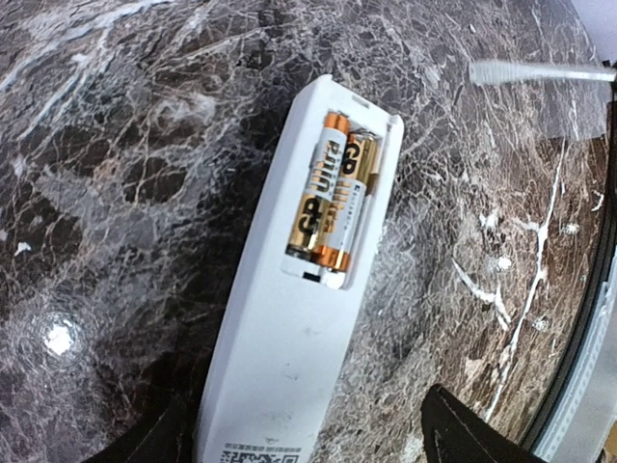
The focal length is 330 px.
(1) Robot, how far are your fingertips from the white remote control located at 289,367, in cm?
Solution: 1.8 centimeters.
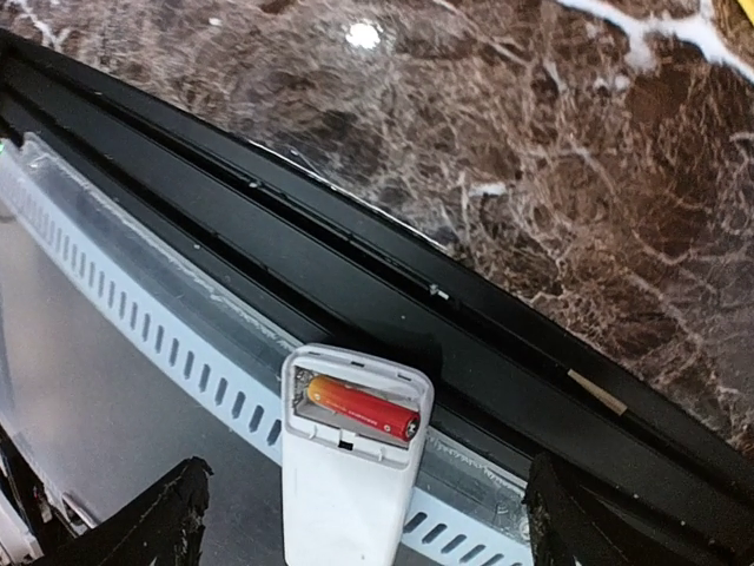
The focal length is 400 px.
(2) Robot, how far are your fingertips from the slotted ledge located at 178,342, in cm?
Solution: 13.0 centimeters.
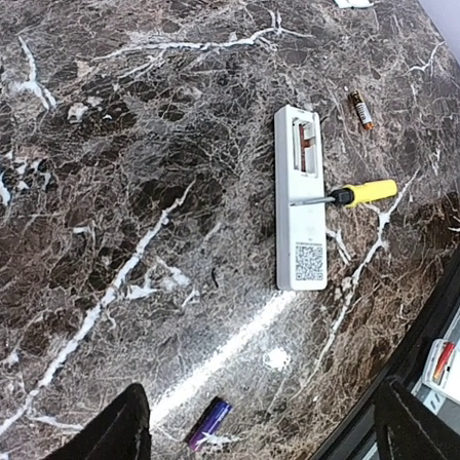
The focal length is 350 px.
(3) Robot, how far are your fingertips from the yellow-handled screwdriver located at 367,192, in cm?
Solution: 24.1 centimeters.
